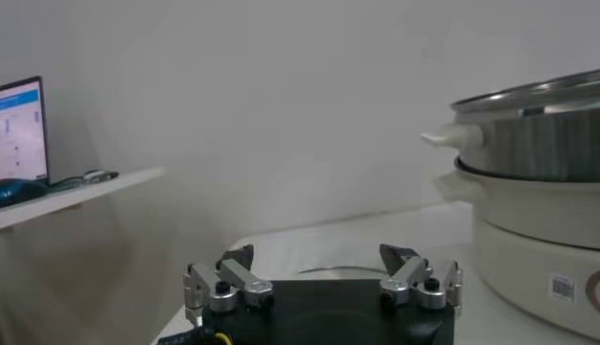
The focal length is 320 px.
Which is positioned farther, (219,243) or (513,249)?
(219,243)

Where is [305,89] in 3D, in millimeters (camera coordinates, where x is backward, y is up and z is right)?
(-682, 178, 11)

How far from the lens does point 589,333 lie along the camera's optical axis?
0.851 ft

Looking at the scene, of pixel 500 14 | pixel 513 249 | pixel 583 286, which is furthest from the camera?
pixel 500 14

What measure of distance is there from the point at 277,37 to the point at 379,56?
0.217 metres

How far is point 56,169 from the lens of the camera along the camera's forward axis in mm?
799

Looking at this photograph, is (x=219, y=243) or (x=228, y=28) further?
(x=219, y=243)

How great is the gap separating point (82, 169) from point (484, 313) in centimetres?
88.8

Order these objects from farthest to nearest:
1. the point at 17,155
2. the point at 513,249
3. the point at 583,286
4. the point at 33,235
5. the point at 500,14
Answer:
the point at 33,235 → the point at 17,155 → the point at 500,14 → the point at 513,249 → the point at 583,286

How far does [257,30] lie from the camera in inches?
26.53

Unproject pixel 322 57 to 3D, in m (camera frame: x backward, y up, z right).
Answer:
(-0.665, 0.241, 0.048)

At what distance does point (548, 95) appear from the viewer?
0.241 meters

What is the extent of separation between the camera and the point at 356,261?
0.511 meters

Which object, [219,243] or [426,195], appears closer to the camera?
[426,195]

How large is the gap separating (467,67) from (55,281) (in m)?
1.157

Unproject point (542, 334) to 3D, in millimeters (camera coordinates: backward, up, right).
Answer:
(-284, -149, 223)

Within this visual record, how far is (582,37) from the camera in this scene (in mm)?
592

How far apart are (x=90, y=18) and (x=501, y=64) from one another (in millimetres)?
896

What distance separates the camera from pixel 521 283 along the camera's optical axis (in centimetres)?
30.1

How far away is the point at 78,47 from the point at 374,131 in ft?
2.338

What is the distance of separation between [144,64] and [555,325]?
0.833m

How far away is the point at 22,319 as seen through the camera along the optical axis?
89.8cm

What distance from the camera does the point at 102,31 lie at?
72.1 cm
